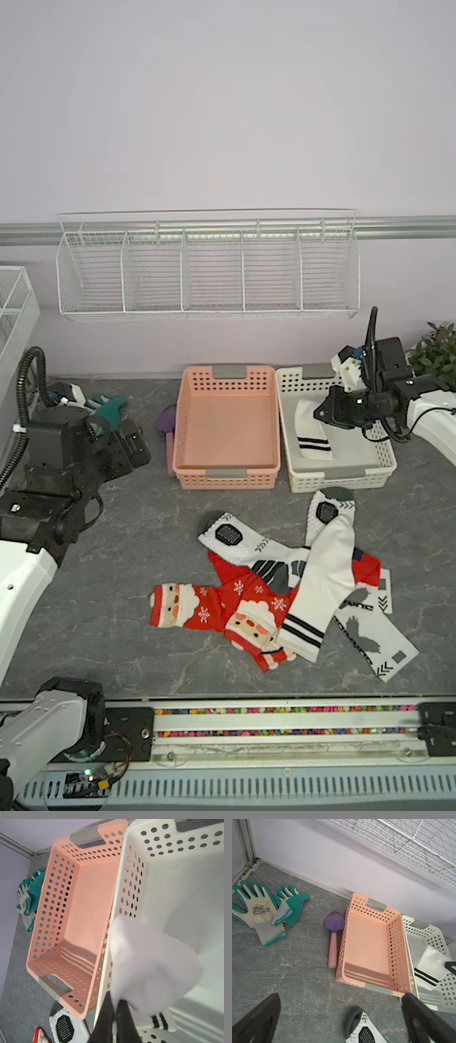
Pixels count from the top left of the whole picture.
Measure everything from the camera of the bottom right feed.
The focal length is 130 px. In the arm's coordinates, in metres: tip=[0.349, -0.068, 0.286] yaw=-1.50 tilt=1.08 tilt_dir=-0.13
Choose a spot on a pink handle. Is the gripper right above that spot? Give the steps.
Pink handle: at (332, 935)
Going straight down, the gripper lands at: (299, 1011)
Offset right in the image ≈ 0.072 m
Offset up in the image ≈ 0.198 m
Image right, in the arm's axes = (cos(yaw), sin(yaw)) = (cos(-1.50), sin(-1.50)) = (0.071, -0.997)
Image up, in the arm's axes = (-sin(yaw), cos(yaw)) = (0.997, 0.071)
Move = offset right × image right + offset up × image up = 0.072 × (0.071, -0.997) + 0.198 × (0.997, 0.071) = (0.203, -0.058) m
Target = tip + move = (0.349, -0.068) + (0.203, -0.058) = (0.552, -0.126) m
Length of the move = √(0.203² + (-0.058)²) = 0.211 m
Lined up (within 0.02 m)? 0.211 ≥ 0.02, so no
